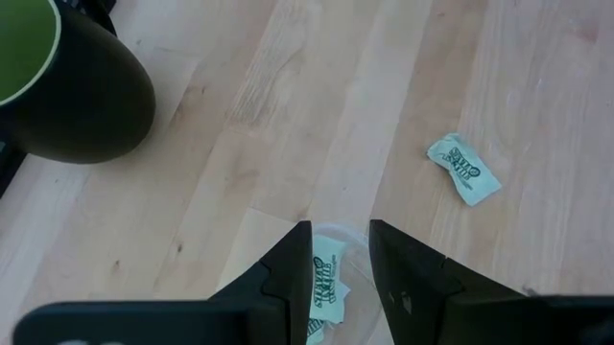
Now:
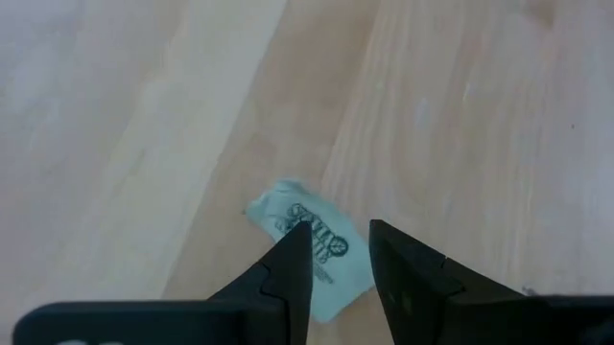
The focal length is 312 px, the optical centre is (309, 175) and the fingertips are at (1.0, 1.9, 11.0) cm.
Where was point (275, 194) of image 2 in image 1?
[443, 142]
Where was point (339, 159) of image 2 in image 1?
[465, 125]
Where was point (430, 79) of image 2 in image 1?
[514, 77]
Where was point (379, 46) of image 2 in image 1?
[481, 59]
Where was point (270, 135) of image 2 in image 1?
[423, 114]
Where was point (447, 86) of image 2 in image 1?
[526, 81]
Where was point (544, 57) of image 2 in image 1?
[589, 62]
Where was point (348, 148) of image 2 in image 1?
[469, 119]
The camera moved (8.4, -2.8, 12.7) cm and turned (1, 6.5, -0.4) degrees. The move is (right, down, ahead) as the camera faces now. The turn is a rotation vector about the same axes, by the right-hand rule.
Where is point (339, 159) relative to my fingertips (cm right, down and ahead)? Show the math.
Match in image 1: (465, 125)
Lens distortion: small
Without the rotation = (465, 125) rotated by (-1, -6.5, 0.4) degrees = (423, 134)
Shift in x = 423 - 339 = 84 px
Pixels from centre = 423 - 309 = 114 px
Depth = (focal length × move right - pixels from centre × move ahead) / shift = (312 × 8.4 - 114 × 12.7) / 84 = (2620.8 - 1447.8) / 84 = 1173 / 84 = 14.0 cm
Right of the camera = (x - centre x) × depth / focal length = (339 - 309) × 14.0 / 312 = 1.3 cm
Down from the camera = (y - centre y) × depth / focal length = (159 - 175) × 14.0 / 312 = -0.7 cm
From the fingertips = (right, down, depth) - fingertips = (1.3, -0.7, 14.0) - (1.0, 1.9, 11.0) = (0.3, -2.6, 3.0) cm
Would closing now pinch that exact spot? no
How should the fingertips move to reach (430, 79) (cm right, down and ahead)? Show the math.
Match in image 1: (514, 77)
Lens distortion: small, but the point shifts too little to triangulate reliably
Depth ≈ 15.6 cm
Right of the camera = (x - centre x) × depth / focal length = (430 - 309) × 15.6 / 312 = 6.0 cm
Down from the camera = (y - centre y) × depth / focal length = (79 - 175) × 15.6 / 312 = -4.8 cm
From the fingertips = (right, down, depth) - fingertips = (6.0, -4.8, 15.6) - (1.0, 1.9, 11.0) = (5.0, -6.7, 4.6) cm
Would closing now pinch that exact spot? no
